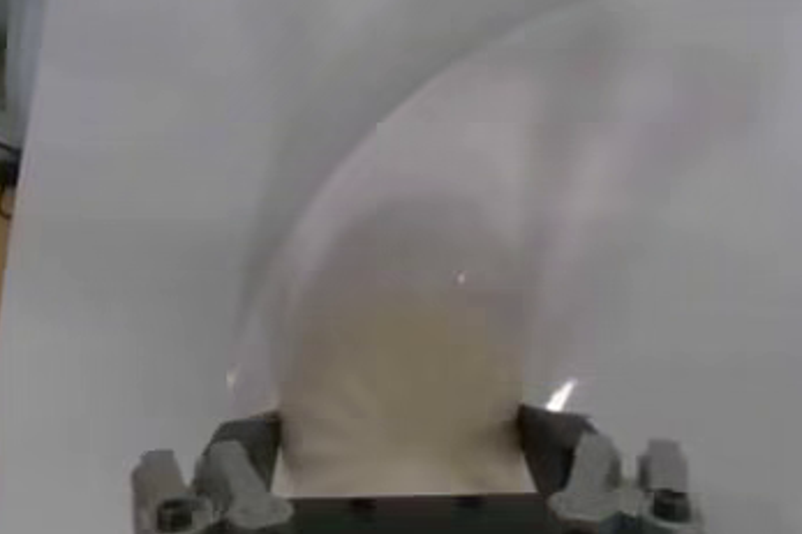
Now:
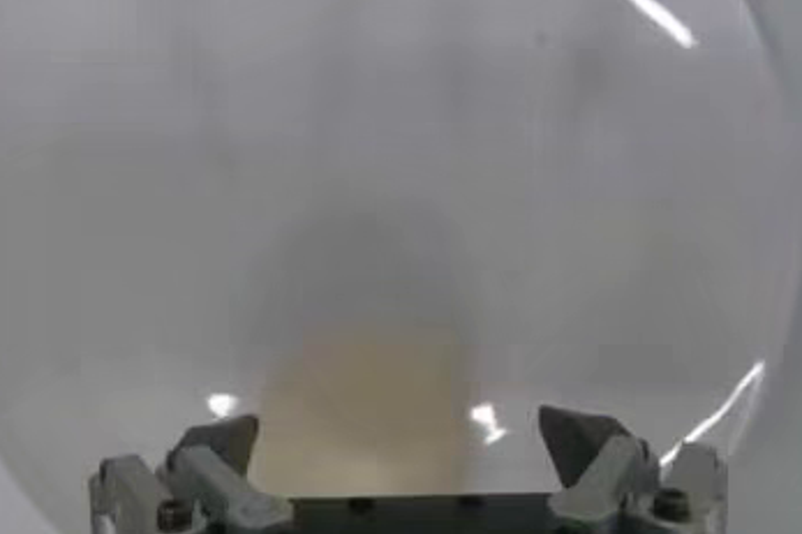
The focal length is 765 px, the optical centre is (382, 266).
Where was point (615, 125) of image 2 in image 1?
out of view
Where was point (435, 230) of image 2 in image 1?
[785, 514]
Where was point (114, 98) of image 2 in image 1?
[437, 302]
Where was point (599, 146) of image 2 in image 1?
out of view
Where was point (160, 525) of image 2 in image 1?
on the gripper
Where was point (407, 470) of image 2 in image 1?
out of view
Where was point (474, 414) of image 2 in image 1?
out of view
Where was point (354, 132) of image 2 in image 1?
[706, 382]
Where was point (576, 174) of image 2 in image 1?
out of view
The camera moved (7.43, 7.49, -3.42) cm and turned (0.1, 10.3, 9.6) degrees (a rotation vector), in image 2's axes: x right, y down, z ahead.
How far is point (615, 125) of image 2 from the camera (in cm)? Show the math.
Match in image 1: out of view, so can't triangulate
Estimated depth ≈ 29.6 cm
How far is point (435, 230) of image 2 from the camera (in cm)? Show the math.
Match in image 1: (785, 514)
Lens distortion: small
Without the rotation = (785, 514) rotated by (-0.1, -10.3, -9.6) degrees = (656, 442)
Shift in x = 656 − 435 = 221 px
Pixels from centre = 656 − 382 = 274 px
Depth = (focal length × move right − pixels from centre × move ahead) ÷ shift = (765 × 7.43 − 274 × (-3.42)) ÷ 221 = (5683.95 − (-937.08)) ÷ 221 = 6621.03 ÷ 221 = 30.0 cm
